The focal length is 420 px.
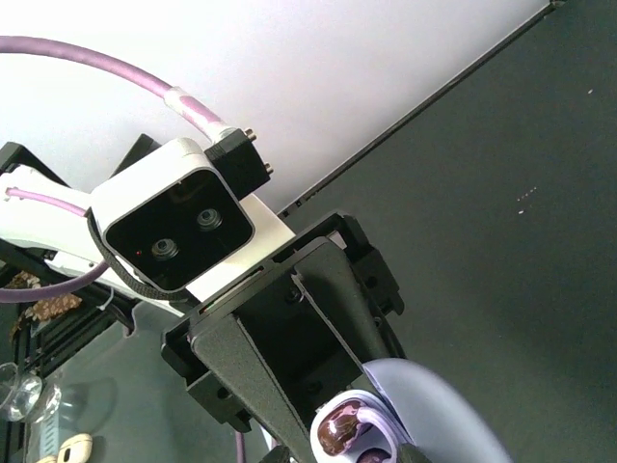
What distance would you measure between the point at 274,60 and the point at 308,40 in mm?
62

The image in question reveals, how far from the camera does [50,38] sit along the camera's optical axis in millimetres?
517

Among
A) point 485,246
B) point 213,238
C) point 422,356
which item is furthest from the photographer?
point 485,246

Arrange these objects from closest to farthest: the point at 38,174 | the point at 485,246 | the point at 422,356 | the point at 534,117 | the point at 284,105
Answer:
1. the point at 38,174
2. the point at 422,356
3. the point at 485,246
4. the point at 534,117
5. the point at 284,105

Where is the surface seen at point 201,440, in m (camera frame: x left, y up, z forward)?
(0.143, -0.280, 0.566)

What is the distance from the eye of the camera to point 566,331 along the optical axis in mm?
429

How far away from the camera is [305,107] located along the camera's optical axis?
699mm

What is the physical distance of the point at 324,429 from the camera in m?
0.12

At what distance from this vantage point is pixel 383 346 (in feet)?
0.50

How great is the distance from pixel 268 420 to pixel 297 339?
1.44 inches

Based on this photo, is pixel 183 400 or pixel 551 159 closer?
pixel 551 159

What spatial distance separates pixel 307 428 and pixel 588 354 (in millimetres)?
397

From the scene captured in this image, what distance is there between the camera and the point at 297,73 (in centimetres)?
66.2

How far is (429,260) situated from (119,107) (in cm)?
48.0

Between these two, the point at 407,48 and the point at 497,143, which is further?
the point at 407,48

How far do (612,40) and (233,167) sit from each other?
0.73 metres

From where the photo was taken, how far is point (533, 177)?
1.796 feet

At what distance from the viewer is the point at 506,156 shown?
23.08 inches

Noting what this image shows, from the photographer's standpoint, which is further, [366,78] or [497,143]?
[366,78]

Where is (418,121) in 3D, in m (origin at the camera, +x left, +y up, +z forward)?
(-0.192, 0.191, 0.714)

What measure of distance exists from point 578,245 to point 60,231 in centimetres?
53.5

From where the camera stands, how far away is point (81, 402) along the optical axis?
28.12 inches

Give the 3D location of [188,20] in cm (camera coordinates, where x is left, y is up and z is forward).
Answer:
(15.8, 28.0, 56.1)
